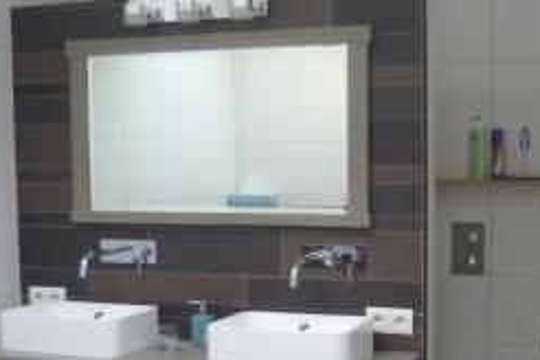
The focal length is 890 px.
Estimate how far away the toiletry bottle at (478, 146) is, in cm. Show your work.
Endpoints: (479, 114), (478, 178)
Actual size: about 25.1 cm
Size in the image = sqrt((479 - 478)^2 + (178 - 114)^2) = 64 px
Distance = focal length * actual size / size in the image = 890 * 25.1 / 64 = 349.0 cm
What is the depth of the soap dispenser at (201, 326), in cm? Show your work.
Endpoints: (202, 299), (200, 348)
Actual size: about 16.7 cm
Size in the image = sqrt((202 - 200)^2 + (348 - 299)^2) = 49 px
Distance = focal length * actual size / size in the image = 890 * 16.7 / 49 = 303.3 cm
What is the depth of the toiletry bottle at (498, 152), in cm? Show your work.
Endpoints: (497, 126), (498, 177)
Actual size: about 19.8 cm
Size in the image = sqrt((498 - 497)^2 + (177 - 126)^2) = 51 px
Distance = focal length * actual size / size in the image = 890 * 19.8 / 51 = 345.5 cm
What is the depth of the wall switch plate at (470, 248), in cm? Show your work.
Endpoints: (468, 221), (467, 275)
Actual size: about 22.3 cm
Size in the image = sqrt((468 - 467)^2 + (275 - 221)^2) = 54 px
Distance = focal length * actual size / size in the image = 890 * 22.3 / 54 = 367.5 cm
